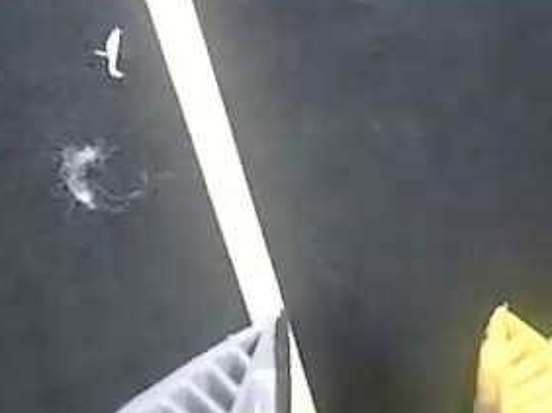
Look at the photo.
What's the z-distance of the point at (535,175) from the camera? The camera is 14.5 centimetres from the point at (535,175).
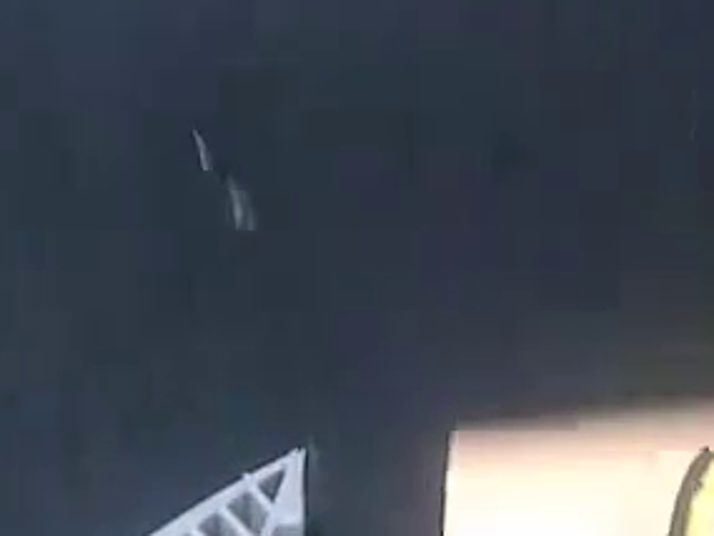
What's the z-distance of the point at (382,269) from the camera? The camera is 29.8 centimetres from the point at (382,269).
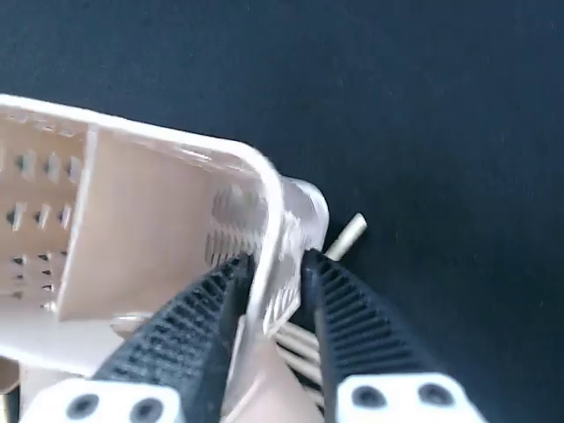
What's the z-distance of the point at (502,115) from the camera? The camera is 26.9 centimetres from the point at (502,115).
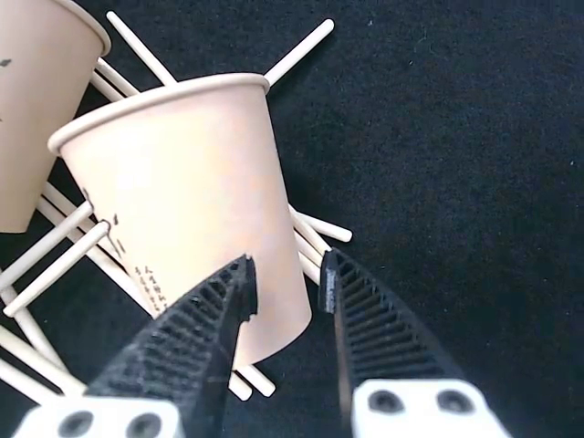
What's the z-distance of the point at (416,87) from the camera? The camera is 20.3 centimetres from the point at (416,87).
